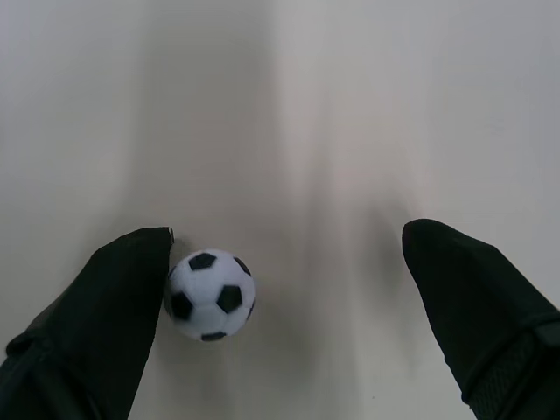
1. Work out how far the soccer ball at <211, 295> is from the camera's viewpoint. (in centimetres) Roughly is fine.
about 8 centimetres
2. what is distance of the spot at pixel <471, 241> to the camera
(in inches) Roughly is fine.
about 3 inches
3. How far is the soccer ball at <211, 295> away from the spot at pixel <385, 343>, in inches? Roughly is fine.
about 2 inches
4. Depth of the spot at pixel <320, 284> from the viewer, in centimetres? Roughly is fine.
about 11 centimetres
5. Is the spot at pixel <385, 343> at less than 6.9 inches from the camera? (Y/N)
Y
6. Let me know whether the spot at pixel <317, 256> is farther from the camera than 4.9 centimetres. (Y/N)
Y
